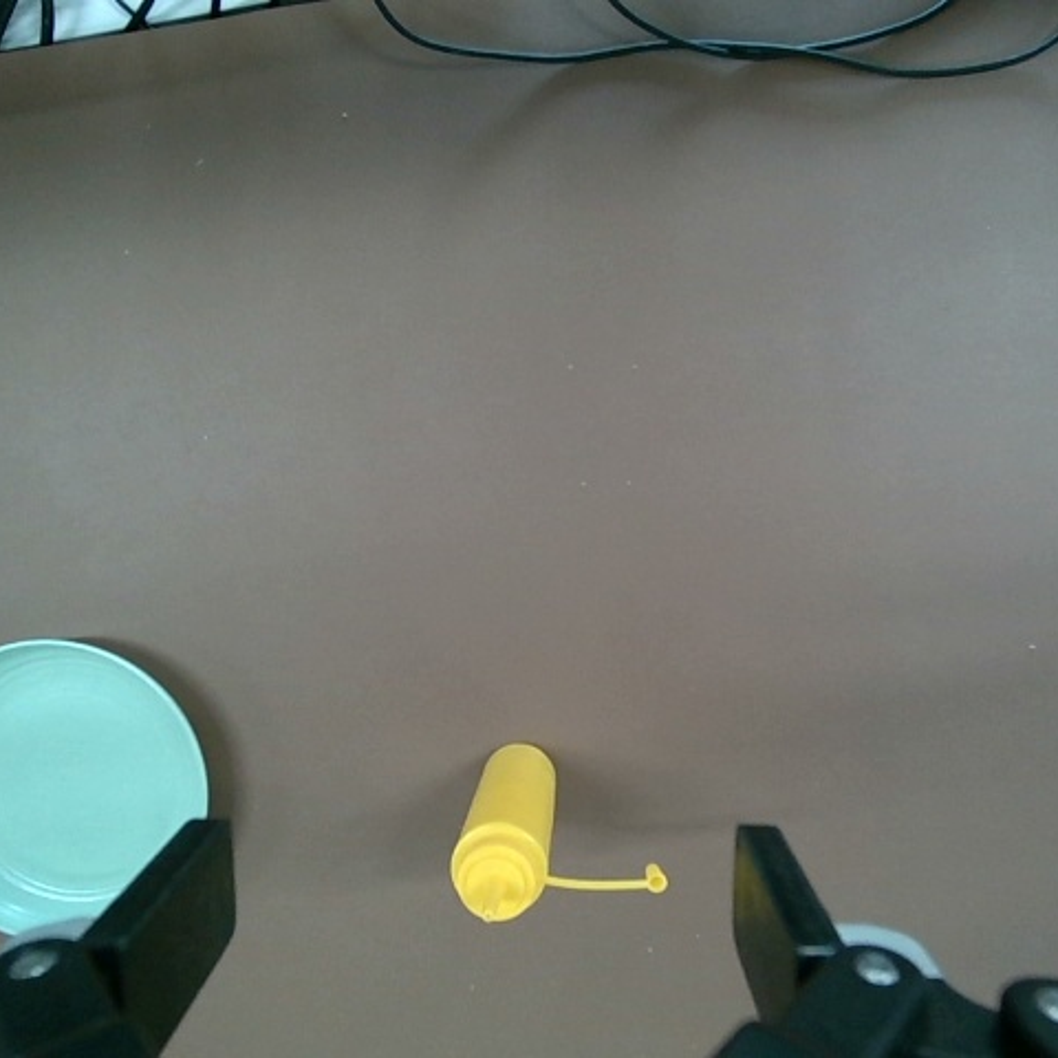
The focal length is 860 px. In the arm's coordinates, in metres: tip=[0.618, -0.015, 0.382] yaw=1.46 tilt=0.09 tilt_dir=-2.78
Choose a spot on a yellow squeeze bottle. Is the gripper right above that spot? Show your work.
Yellow squeeze bottle: at (501, 876)
Going straight down, the gripper lands at: (551, 605)
Offset right in the image ≈ -0.022 m
Offset up in the image ≈ -0.113 m
Image right, in the arm's axes = (cos(yaw), sin(yaw)) = (cos(1.46), sin(1.46)) = (0.111, 0.994)
Image up, in the arm's axes = (-sin(yaw), cos(yaw)) = (-0.994, 0.111)
Move = offset right × image right + offset up × image up = -0.022 × (0.111, 0.994) + (-0.113) × (-0.994, 0.111) = (0.110, -0.034) m
Goal = tip + move = (0.618, -0.015) + (0.110, -0.034) = (0.728, -0.049) m
Length of the move = √(0.110² + (-0.034)²) = 0.115 m
Lined up (within 0.02 m)? 0.115 ≥ 0.02, so no
